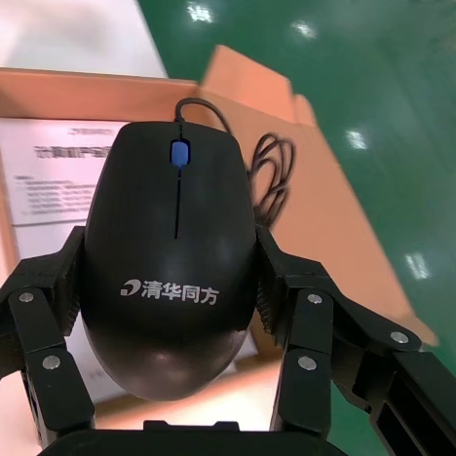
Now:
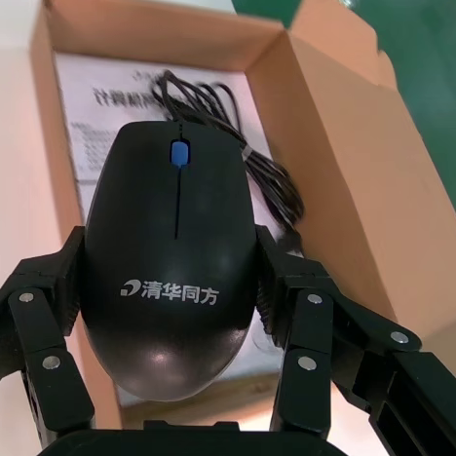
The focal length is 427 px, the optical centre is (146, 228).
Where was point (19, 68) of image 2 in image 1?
out of view
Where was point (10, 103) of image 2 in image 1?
out of view
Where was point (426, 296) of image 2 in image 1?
hidden
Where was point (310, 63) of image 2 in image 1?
[223, 113]
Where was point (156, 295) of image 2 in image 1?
moved
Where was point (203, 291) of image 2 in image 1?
moved
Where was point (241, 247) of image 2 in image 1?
on the gripper
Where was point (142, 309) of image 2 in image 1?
moved
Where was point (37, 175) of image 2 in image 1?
out of view
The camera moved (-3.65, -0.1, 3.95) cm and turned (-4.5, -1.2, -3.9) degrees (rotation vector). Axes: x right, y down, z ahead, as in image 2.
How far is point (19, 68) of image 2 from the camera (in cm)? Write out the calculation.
Match in image 1: out of view, so can't triangulate
Depth by eye ≈ 27.7 cm
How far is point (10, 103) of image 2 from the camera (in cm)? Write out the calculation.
Match in image 1: out of view, so can't triangulate
Depth by eye ≈ 26.5 cm
